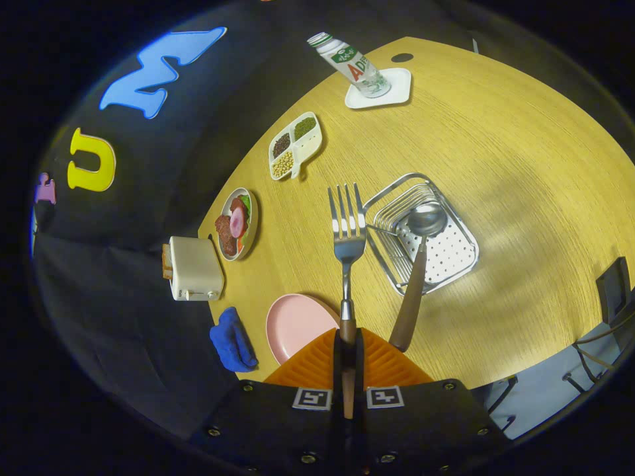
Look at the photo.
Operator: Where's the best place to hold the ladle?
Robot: By its brown handle
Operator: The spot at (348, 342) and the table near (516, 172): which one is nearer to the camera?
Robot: the spot at (348, 342)
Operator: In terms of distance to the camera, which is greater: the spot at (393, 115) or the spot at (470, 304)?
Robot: the spot at (393, 115)
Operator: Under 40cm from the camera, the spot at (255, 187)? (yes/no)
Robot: no
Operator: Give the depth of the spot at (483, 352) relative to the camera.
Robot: 16.0cm
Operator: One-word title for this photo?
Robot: Tableware
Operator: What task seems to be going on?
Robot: The gripper is holding a fork, perhaps to place it in the metal basket or on the plate.
